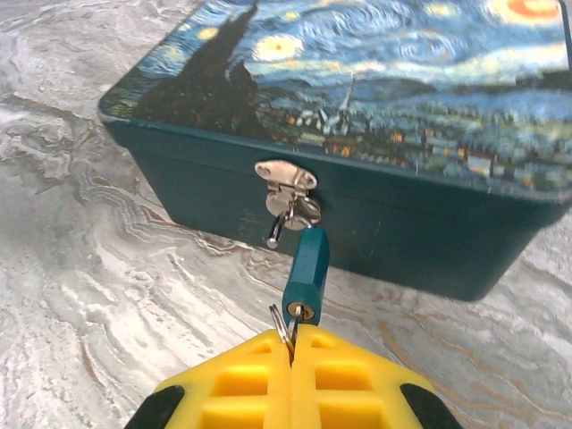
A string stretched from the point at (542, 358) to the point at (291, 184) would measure 12.0 centimeters.
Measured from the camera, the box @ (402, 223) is 12.3 centimeters away.
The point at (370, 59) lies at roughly 13.9 centimeters from the camera.
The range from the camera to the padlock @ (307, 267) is 10.0 centimeters.
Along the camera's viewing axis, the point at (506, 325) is 14.4 centimeters out.
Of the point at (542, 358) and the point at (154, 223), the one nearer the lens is the point at (542, 358).
